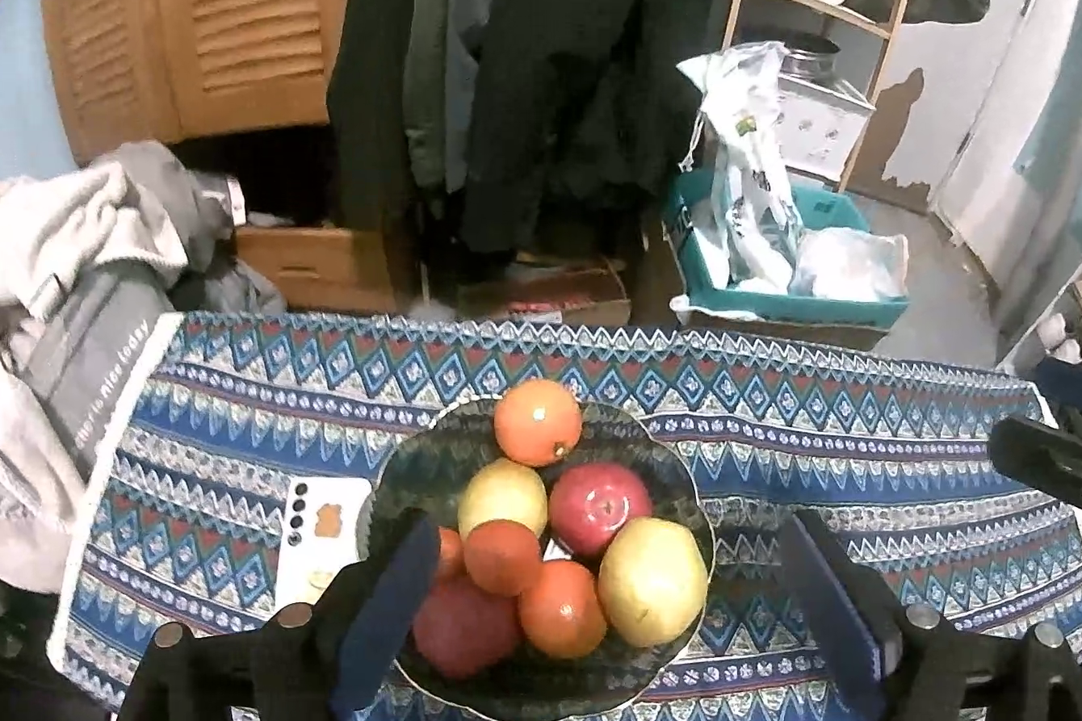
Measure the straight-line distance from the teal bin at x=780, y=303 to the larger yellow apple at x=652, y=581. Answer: Approximately 450 mm.
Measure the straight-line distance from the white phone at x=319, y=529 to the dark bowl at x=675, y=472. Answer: Approximately 281 mm.
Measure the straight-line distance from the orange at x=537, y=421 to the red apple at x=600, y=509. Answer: Approximately 73 mm.
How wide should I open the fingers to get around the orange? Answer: Roughly 63 mm.
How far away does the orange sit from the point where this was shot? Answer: About 336 mm from the camera.
